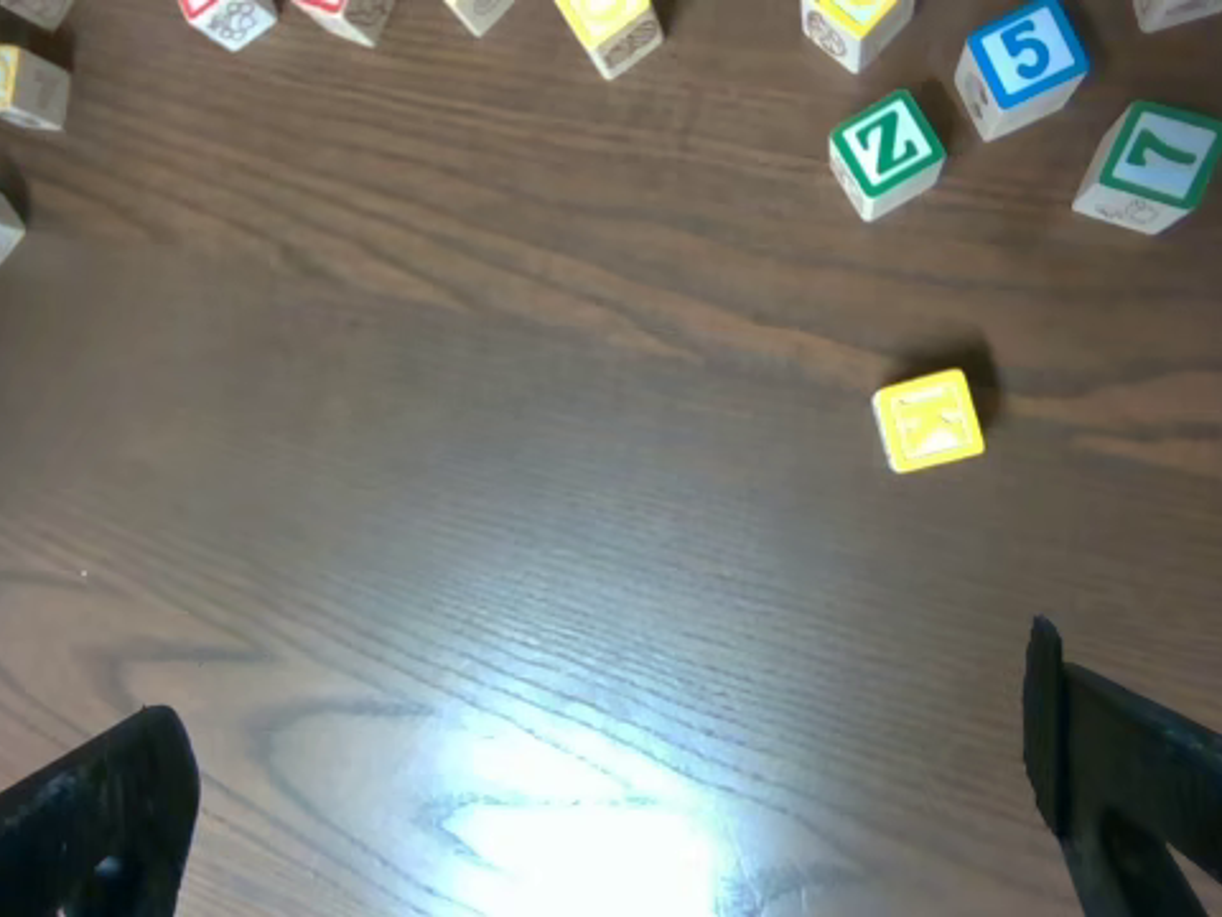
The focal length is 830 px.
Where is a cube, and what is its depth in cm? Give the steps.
Location: (933, 436)
Edge pixels: (883, 434), (974, 409)
Apparent size = sqrt((974 - 883)^2 + (434 - 409)^2) = 94 px
Physical size: about 3.1 cm
Depth = focal length * physical size / apparent size = 830 * 3.1 / 94 = 27.4 cm
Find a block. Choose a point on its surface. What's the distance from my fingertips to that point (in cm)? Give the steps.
Where the fingertips would meet: pixel (586, 758), depth: about 9.5 cm
Block: pixel (1164, 143), depth: about 26.5 cm
Forward = object depth - fingertip depth = 26.5 - 9.5 = 17.0 cm
Right of the fingertips: about 18.7 cm
Down from the fingertips: about -13.5 cm
Distance = sqrt(forward^2 + right^2 + down^2) = sqrt(17.0^2 + 18.7^2 + (-13.5)^2) = 28.7 cm
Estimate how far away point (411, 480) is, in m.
0.375
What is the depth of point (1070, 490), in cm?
30.1
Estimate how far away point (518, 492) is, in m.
0.361
